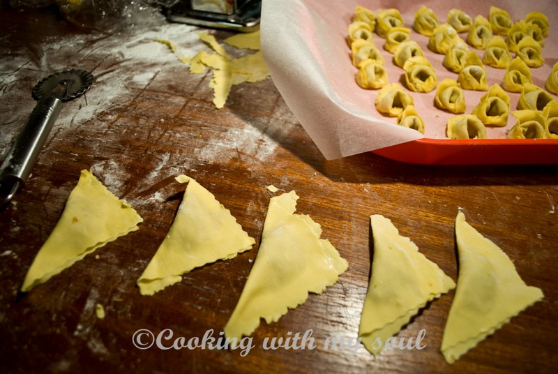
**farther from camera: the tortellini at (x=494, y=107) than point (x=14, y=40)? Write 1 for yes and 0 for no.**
0

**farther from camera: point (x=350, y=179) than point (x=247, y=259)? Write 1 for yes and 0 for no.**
1

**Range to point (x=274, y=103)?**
34.1 centimetres

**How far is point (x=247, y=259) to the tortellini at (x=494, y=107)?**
21.0 centimetres

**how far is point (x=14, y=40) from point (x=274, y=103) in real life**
23.3 centimetres

